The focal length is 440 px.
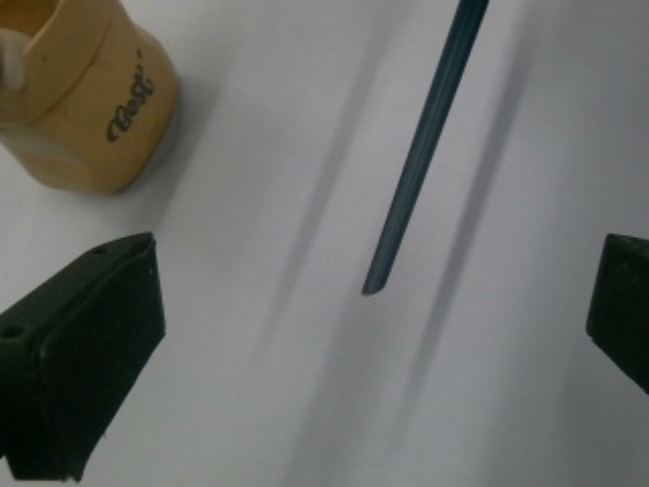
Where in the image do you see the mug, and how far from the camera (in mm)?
[90,112], 171 mm

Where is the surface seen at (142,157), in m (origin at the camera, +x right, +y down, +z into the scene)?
(-0.084, -0.040, 0.205)

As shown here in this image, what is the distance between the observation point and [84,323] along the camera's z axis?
0.068 m

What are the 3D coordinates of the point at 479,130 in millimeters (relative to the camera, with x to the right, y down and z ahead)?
(67, -49, 189)

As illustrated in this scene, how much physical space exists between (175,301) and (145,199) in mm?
53

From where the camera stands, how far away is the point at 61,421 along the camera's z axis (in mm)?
62

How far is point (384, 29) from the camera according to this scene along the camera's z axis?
21.0 centimetres

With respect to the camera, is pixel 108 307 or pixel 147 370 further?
pixel 147 370

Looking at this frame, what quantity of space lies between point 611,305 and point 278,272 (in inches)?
5.06

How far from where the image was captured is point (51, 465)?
6.2 centimetres

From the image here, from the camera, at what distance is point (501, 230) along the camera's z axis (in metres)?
0.178

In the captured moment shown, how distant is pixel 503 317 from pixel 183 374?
134 mm

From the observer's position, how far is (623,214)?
171 mm

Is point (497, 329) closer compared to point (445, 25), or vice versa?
point (497, 329)

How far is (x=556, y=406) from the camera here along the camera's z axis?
0.159 meters

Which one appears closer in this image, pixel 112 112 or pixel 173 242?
pixel 112 112

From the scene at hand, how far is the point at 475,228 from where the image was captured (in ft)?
0.590

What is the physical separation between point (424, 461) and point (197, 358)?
0.100 metres
